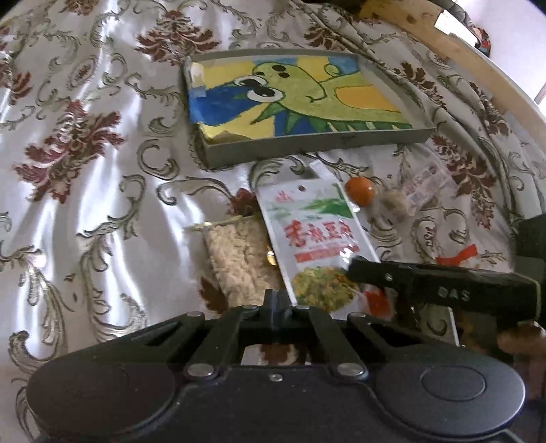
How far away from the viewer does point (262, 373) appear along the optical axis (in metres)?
0.058

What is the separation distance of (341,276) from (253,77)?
346mm

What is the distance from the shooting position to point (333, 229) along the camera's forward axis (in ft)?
0.734

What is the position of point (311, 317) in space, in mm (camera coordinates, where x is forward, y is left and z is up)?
(97, -14, -32)

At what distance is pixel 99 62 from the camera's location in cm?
26.1

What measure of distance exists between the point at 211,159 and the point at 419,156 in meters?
0.308

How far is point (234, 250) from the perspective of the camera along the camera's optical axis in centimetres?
19.8

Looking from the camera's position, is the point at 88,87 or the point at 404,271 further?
the point at 88,87

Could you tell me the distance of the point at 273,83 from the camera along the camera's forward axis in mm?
359

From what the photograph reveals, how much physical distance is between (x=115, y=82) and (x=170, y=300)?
35.6cm

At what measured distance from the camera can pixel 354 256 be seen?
212 millimetres

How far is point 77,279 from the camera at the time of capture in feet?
0.466

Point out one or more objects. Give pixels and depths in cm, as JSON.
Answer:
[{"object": "grey tray", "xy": [341, 141], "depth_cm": 28.7}]

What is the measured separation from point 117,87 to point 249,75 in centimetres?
21.5

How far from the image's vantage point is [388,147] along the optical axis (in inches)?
12.63

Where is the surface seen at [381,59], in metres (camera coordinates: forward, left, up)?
(0.428, -0.232, 0.389)

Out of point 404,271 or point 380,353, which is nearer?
point 380,353

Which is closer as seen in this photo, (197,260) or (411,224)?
(197,260)
